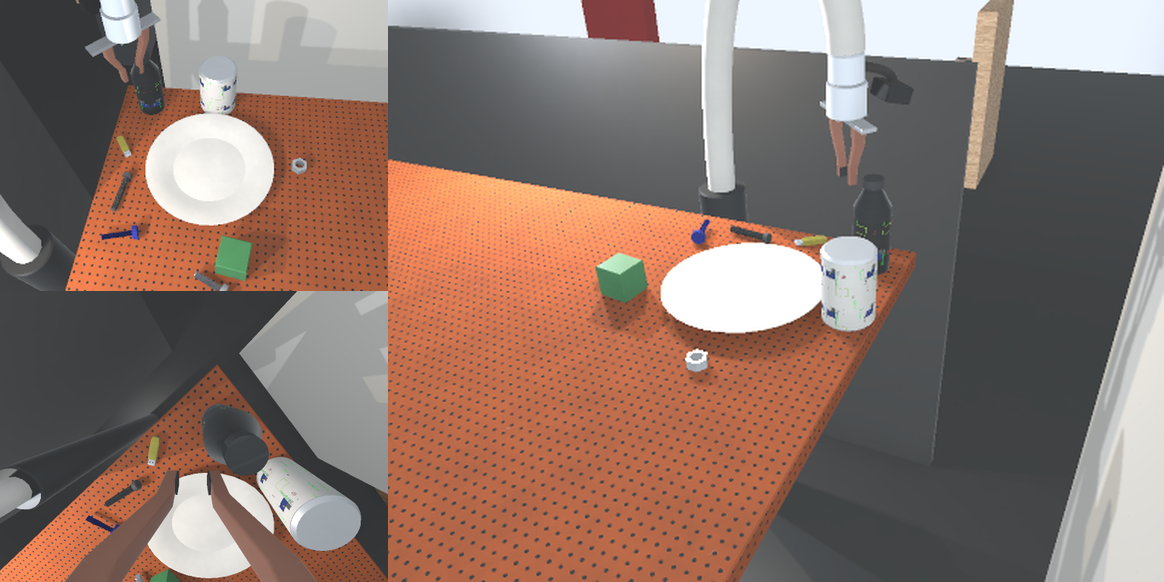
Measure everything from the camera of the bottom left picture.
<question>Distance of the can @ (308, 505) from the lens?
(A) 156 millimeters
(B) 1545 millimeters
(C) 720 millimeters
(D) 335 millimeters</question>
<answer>A</answer>
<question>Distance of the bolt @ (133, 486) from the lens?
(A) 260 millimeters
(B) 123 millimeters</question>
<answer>A</answer>
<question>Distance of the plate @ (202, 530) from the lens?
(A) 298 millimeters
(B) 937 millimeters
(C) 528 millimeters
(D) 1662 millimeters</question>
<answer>A</answer>
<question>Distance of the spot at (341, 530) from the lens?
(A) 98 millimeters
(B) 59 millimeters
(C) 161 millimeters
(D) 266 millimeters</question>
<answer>C</answer>
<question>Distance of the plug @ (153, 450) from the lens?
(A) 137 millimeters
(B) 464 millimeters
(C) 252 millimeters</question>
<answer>C</answer>
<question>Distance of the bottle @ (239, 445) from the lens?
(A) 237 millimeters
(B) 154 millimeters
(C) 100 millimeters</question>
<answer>C</answer>
